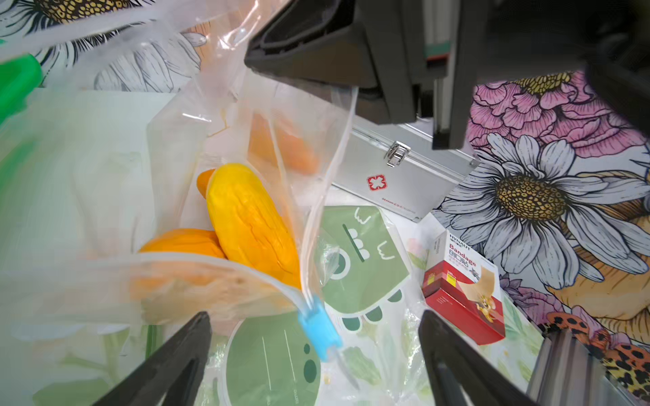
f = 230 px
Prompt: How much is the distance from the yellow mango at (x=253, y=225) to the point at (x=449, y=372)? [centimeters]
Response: About 14.1 cm apart.

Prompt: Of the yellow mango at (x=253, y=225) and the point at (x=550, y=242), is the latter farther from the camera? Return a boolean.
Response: true

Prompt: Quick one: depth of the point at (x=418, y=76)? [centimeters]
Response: The point at (x=418, y=76) sits about 7.1 cm away.

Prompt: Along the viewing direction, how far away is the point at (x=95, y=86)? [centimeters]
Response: Looks like 39.4 cm.

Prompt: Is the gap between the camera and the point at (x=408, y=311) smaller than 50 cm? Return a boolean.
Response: true

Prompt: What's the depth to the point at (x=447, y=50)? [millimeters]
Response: That's 62 mm.

